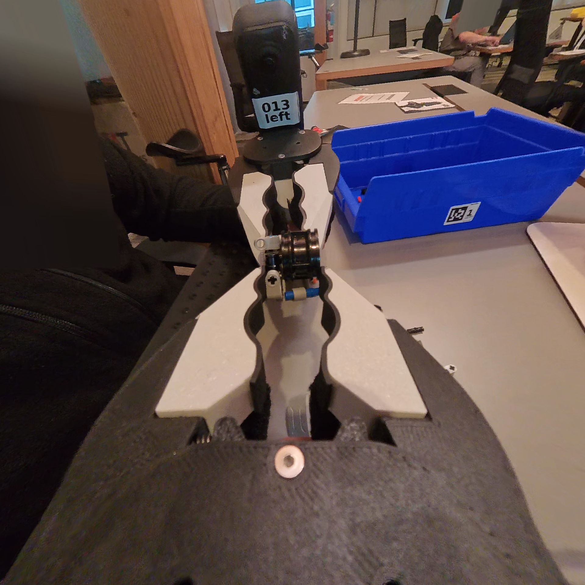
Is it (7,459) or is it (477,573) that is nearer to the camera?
(477,573)

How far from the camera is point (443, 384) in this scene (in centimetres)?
7.0

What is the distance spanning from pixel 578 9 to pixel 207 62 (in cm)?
729.7

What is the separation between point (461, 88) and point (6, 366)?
5.366 ft

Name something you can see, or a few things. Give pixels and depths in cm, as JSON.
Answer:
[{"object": "blue bin", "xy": [459, 177], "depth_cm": 29.2}]

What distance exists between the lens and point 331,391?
72 millimetres

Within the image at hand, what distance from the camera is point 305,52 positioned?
3692 millimetres

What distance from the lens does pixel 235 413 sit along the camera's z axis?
0.07 meters

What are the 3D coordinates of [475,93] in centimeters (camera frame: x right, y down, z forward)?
(75.3, -81.9, 101.0)

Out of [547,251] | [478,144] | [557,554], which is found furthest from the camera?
[478,144]

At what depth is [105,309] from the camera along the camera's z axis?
227mm

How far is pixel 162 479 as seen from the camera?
0.05 meters

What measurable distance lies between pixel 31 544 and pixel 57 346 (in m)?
0.12

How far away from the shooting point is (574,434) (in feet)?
0.60

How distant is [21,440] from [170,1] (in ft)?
2.22

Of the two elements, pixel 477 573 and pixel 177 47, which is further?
pixel 177 47

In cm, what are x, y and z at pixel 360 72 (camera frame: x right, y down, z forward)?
(39.7, -128.2, 142.9)

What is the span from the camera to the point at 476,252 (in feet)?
1.09
